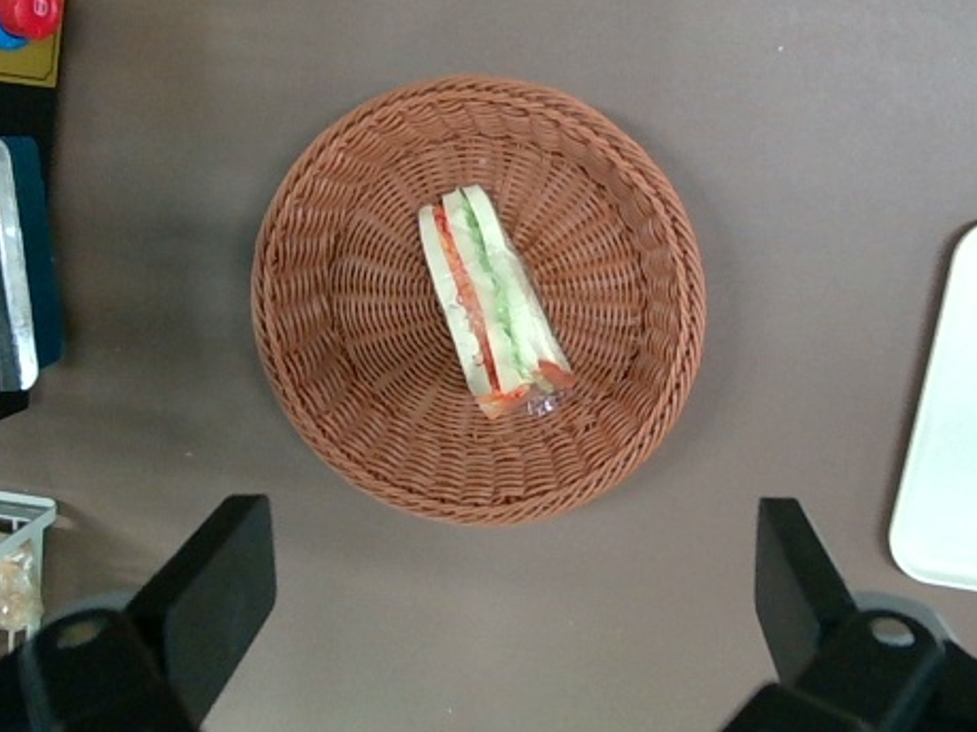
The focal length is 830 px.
### need distance the sandwich at [488, 301] to the basket at [356, 424]
(in inches)
about 6in

### Please check if the basket's width goes beyond 4.9in.
yes

### What distance separates the sandwich from the camera in inches?
about 20in

### Where along the depth axis is the basket, counting from the camera in inches?
about 22in

